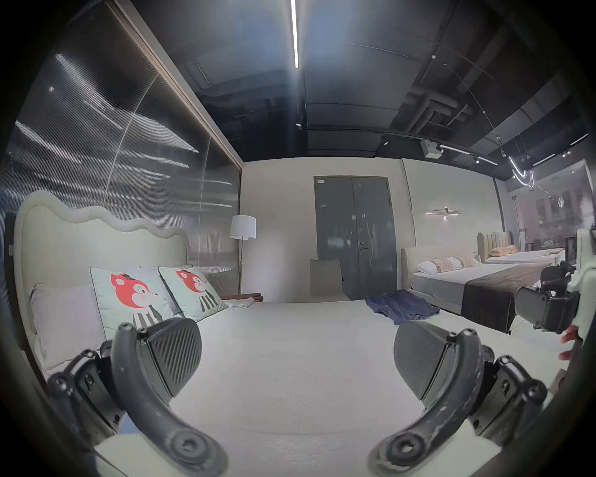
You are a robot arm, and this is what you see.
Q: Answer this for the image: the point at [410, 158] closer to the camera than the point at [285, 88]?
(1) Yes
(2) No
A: (2) No
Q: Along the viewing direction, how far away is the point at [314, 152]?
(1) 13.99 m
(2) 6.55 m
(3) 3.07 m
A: (3) 3.07 m
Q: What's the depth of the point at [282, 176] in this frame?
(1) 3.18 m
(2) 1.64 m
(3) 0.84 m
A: (1) 3.18 m
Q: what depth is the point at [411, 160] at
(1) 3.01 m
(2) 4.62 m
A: (1) 3.01 m
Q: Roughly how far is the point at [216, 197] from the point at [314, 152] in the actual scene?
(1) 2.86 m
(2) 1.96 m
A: (2) 1.96 m
